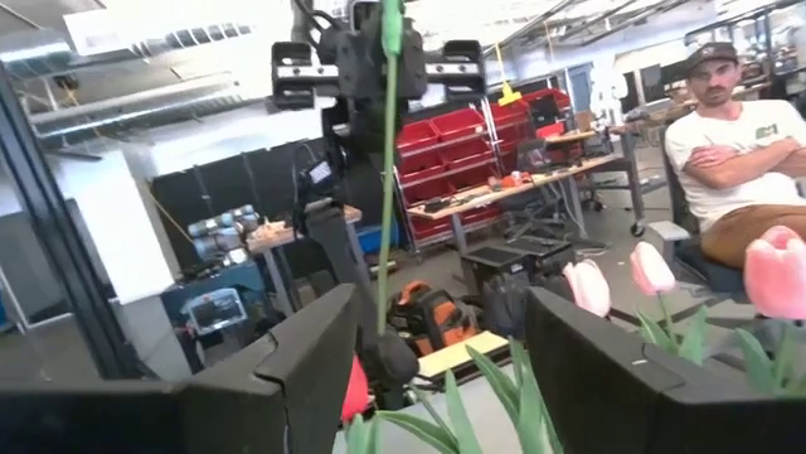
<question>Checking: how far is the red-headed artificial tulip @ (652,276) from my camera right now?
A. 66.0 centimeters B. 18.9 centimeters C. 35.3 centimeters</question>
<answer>C</answer>
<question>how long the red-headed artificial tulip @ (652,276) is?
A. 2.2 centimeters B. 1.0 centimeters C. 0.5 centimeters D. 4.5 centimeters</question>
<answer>D</answer>
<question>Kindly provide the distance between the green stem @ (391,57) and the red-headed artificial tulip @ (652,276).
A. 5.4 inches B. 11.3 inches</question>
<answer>B</answer>
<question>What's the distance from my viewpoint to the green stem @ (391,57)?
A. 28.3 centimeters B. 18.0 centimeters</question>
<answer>A</answer>
